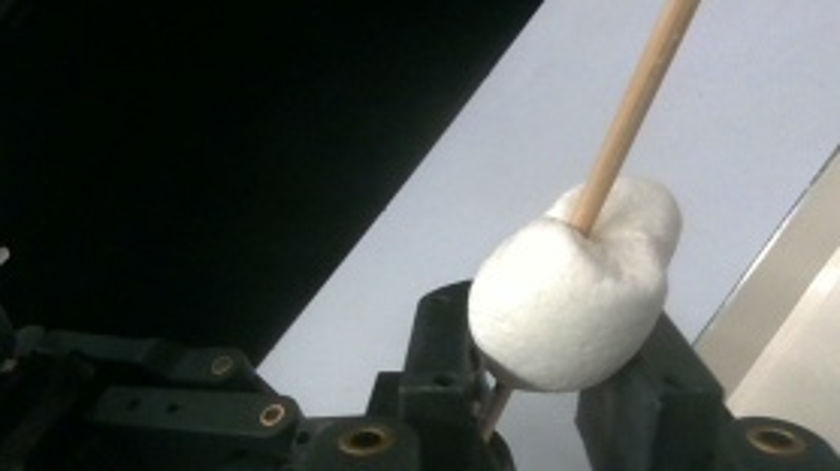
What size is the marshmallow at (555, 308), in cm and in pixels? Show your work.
Real span ≈ 3.2 cm
Opposite edges: (486, 362), (678, 215)
Span in the image = √((678 - 486)² + (362 - 215)²) = 242 px
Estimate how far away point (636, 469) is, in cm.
7.9
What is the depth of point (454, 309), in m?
0.098
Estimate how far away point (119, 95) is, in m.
0.882
